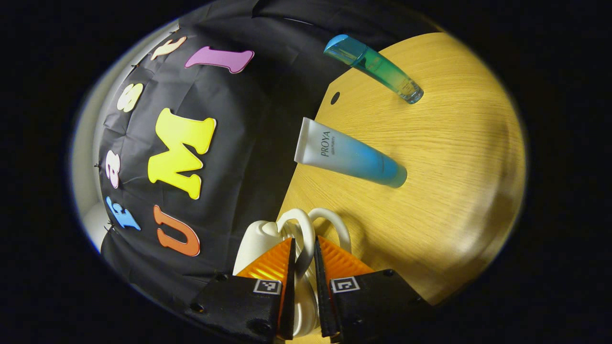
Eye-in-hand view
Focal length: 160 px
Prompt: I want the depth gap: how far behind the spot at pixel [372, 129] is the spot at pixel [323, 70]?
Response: In this image, the spot at pixel [323, 70] is behind the spot at pixel [372, 129] by roughly 24.9 cm.

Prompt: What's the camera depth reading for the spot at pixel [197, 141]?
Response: Along the camera's viewing axis, the spot at pixel [197, 141] is 41.1 cm out.

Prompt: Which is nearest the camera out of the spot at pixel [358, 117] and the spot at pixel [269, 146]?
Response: Of the spot at pixel [269, 146] and the spot at pixel [358, 117], the one nearer the lens is the spot at pixel [358, 117].

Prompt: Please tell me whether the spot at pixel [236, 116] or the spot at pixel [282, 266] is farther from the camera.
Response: For the spot at pixel [236, 116] versus the spot at pixel [282, 266], the deeper object is the spot at pixel [236, 116].

